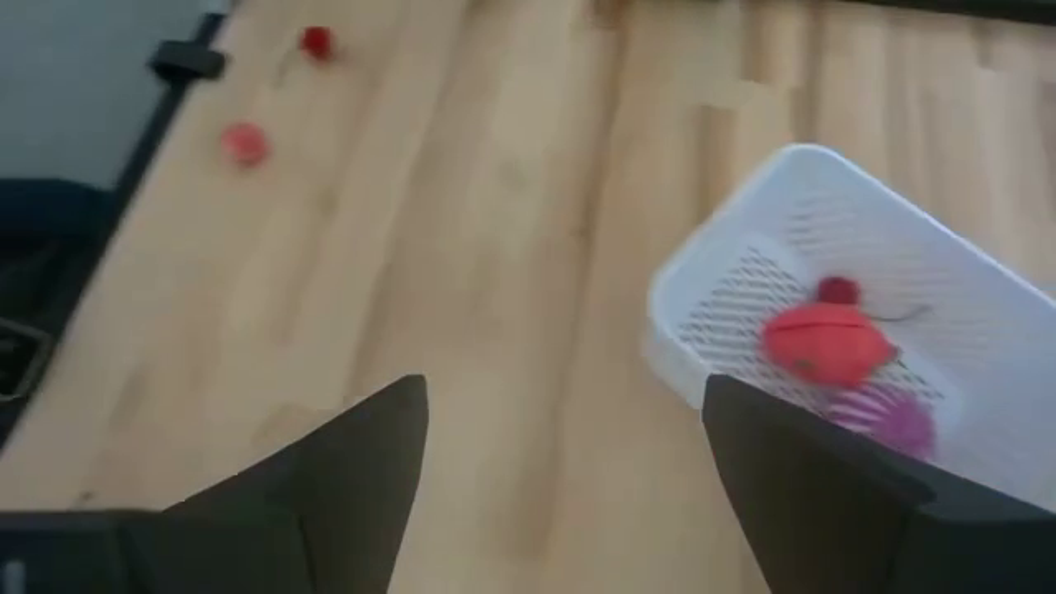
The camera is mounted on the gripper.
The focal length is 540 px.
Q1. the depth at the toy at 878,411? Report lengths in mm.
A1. It's roughly 281 mm from the lens.

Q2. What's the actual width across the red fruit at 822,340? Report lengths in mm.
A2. Around 49 mm across.

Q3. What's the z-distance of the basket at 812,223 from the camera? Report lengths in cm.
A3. Maybe 33.3 cm.

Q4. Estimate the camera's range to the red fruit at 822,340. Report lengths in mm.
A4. I'd say 295 mm.

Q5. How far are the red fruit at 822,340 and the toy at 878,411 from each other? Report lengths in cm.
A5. roughly 4.5 cm

